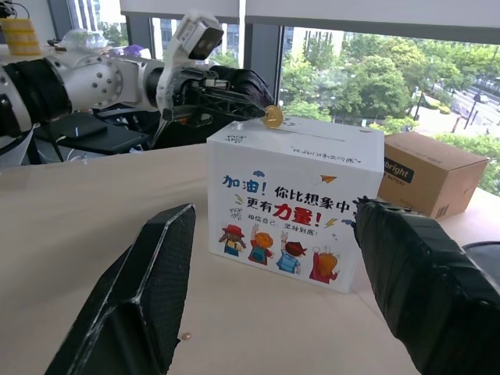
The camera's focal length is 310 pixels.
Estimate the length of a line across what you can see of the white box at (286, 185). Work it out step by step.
Physical size ≈ 17.1 cm
Edge pixels: (263, 268), (305, 120)
Size in pixels = √((305 − 263)² + (268 − 120)²) = 154 px
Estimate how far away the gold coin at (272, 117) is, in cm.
32.4
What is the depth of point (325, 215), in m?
0.277
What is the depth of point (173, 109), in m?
0.321
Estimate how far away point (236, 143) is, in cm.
29.0
